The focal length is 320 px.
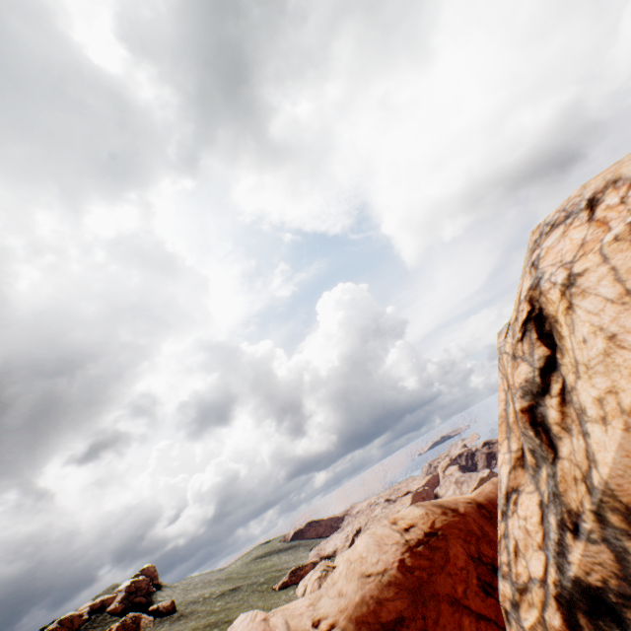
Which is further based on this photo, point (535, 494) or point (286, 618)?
point (286, 618)

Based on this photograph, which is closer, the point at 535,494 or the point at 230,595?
the point at 535,494

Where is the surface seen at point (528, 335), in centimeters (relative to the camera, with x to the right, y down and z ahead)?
(571, 54, 844)

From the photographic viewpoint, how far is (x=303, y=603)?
15414 mm

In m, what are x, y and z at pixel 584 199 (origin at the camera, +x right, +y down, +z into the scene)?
(6.40, -2.76, 7.51)

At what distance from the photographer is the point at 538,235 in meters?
9.36

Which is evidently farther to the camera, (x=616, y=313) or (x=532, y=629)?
(x=532, y=629)

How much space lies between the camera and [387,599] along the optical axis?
1208 centimetres

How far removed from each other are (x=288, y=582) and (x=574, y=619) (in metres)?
93.9

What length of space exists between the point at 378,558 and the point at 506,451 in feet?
27.1

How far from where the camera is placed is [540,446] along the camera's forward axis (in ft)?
25.6

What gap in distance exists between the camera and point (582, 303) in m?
6.70

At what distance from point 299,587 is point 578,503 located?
88869mm

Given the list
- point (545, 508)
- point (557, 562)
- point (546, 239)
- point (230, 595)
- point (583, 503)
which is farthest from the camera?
point (230, 595)

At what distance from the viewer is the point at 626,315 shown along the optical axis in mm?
5738

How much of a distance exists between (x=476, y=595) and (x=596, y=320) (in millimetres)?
11898

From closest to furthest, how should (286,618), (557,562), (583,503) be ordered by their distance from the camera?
(583,503), (557,562), (286,618)

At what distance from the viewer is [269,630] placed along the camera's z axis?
45.5ft

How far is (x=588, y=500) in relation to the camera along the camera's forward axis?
623 cm

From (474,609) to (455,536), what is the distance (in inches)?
87.8

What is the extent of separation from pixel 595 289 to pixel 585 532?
15.9ft

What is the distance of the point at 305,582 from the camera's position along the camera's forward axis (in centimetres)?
7106

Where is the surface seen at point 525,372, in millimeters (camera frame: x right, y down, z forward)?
(5556, 1496, 8328)
